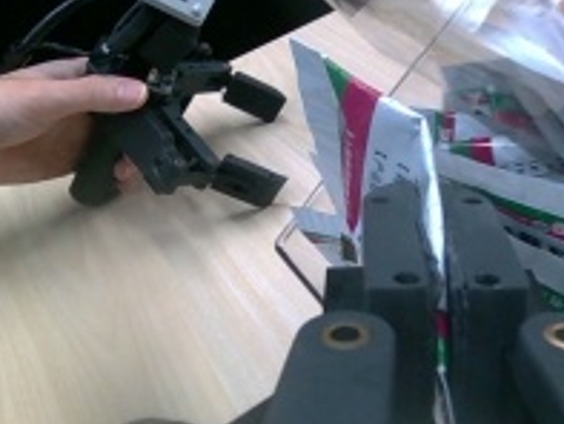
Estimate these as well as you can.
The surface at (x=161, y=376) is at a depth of 31.1 cm.
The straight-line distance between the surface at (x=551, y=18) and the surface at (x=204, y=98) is 41.7 cm.
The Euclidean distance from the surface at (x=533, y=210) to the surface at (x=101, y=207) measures 33.3 cm.
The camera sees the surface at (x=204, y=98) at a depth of 50.3 cm.
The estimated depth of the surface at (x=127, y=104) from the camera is 34.4 cm.
